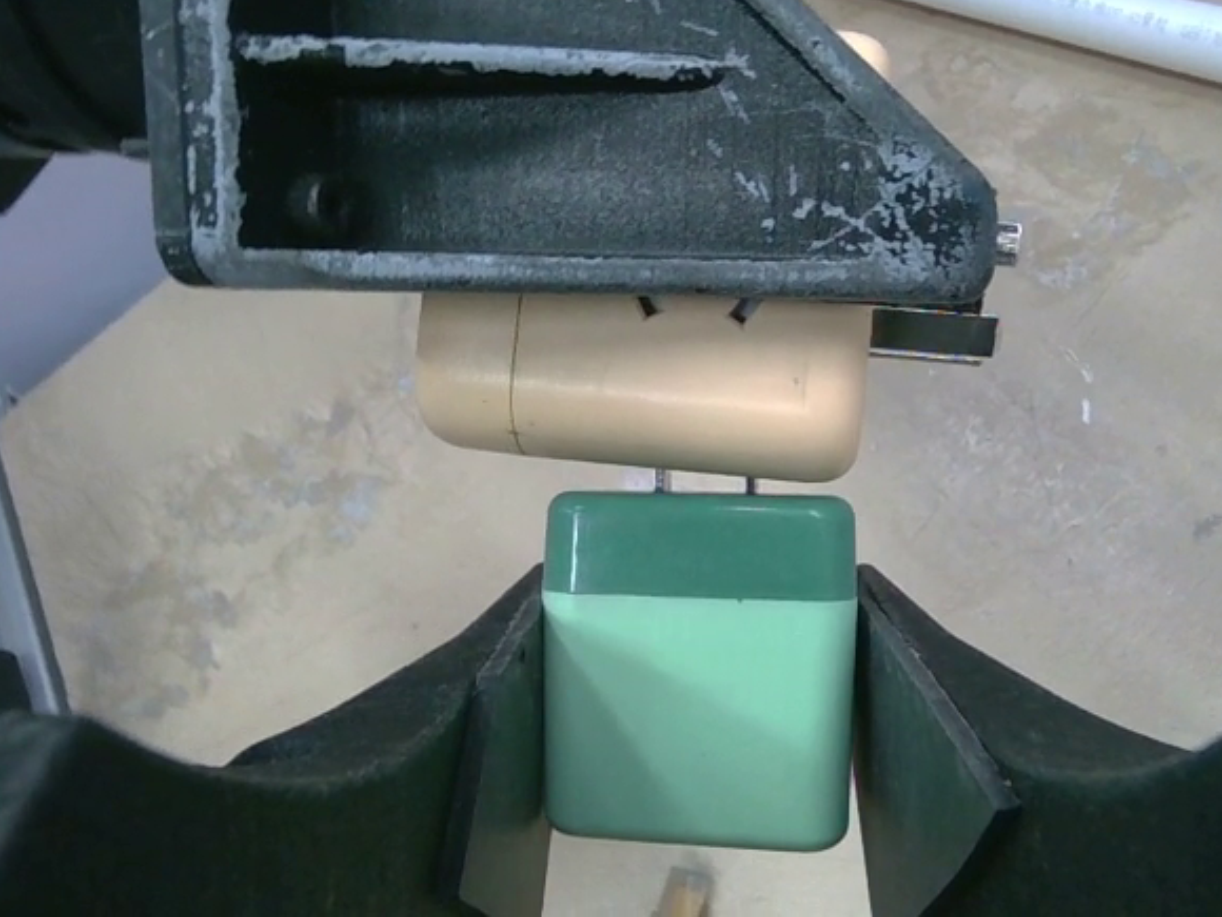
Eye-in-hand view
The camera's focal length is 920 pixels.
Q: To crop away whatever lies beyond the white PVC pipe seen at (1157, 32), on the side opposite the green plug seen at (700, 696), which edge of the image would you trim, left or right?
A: Right
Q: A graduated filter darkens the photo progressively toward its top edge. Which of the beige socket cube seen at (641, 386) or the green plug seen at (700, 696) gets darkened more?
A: The beige socket cube
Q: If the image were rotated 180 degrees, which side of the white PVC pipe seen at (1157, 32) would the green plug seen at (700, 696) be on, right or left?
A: Right
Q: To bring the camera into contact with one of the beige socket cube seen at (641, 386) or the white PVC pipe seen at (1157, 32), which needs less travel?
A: The beige socket cube
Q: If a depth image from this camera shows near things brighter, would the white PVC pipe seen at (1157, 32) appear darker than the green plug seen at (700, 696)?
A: Yes
